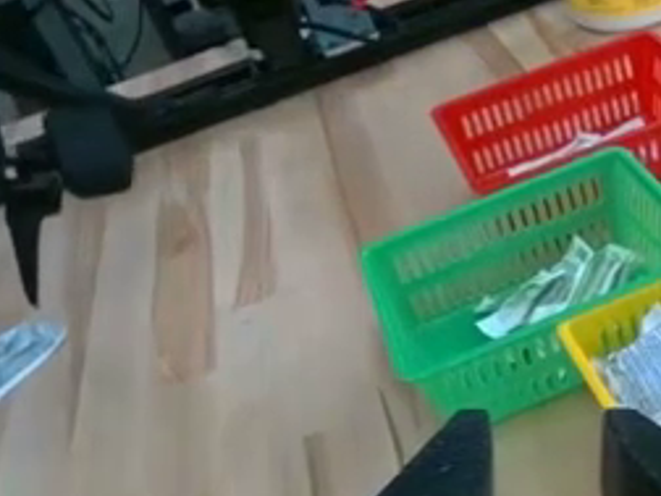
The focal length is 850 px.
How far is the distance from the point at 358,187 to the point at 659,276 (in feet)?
0.966

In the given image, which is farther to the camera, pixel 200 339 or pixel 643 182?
pixel 200 339

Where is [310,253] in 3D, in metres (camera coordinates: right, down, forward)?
(-0.010, 0.004, 0.555)

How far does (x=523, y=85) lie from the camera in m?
0.526

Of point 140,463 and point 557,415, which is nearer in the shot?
point 557,415

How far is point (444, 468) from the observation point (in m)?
0.086

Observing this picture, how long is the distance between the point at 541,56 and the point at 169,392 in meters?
0.376

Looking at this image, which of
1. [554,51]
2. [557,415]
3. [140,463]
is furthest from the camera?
[554,51]

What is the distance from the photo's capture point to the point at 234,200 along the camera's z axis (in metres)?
0.646

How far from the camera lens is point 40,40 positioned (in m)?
1.725

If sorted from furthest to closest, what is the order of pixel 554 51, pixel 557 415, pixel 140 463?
pixel 554 51 → pixel 140 463 → pixel 557 415

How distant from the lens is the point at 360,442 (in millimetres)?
411

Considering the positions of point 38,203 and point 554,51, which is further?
point 554,51

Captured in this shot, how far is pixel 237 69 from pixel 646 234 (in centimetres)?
48.1

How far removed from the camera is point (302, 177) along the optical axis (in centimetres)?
63.5

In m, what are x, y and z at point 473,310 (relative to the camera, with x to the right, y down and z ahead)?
(0.077, 0.033, 0.448)

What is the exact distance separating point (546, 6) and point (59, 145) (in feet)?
1.390

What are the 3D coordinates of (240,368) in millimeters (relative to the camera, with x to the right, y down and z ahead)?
(-48, 68, 490)

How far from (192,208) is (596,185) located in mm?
326

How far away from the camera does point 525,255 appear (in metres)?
0.445

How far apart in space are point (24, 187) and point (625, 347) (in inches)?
13.29

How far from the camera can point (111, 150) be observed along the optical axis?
1.697 ft

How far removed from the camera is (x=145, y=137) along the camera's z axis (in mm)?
771
